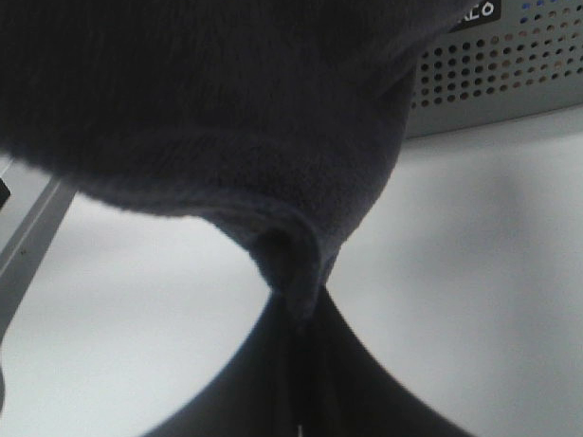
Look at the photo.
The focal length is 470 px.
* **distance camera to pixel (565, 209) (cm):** 31
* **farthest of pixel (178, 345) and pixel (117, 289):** pixel (117, 289)
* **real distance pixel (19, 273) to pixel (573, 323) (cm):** 39
